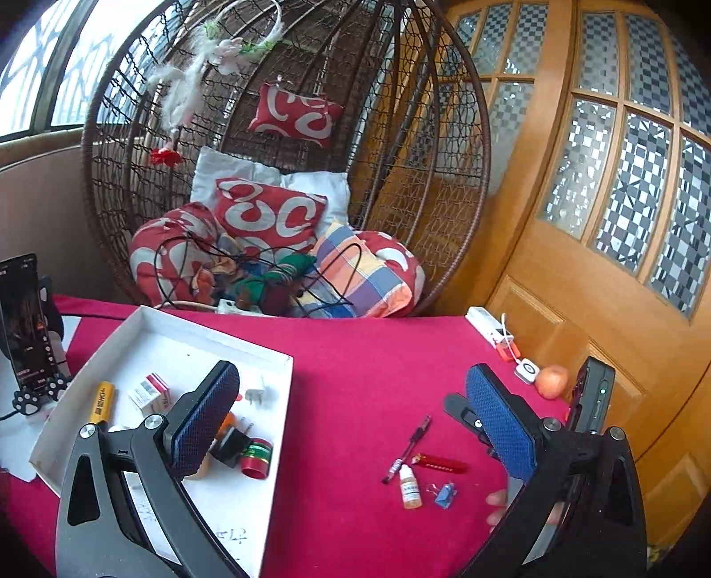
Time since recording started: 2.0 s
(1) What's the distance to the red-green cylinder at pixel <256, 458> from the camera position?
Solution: Roughly 23.2 centimeters
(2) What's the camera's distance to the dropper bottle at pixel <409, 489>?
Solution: Roughly 25.8 centimeters
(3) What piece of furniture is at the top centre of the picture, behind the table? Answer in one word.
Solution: Chair
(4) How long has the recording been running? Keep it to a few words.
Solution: 2.0 seconds
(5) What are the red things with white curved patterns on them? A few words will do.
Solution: Patterned cushions
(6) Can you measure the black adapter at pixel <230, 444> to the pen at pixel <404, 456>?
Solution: Roughly 22.0 centimeters
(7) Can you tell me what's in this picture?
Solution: Two black gripper jaws with blue pads reach over a table with a bright pink cloth, a white tray and scattered small items, with a cushion-filled woven chair and wooden doors behind.
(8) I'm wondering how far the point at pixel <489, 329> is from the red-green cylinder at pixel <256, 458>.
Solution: Roughly 64.7 centimeters
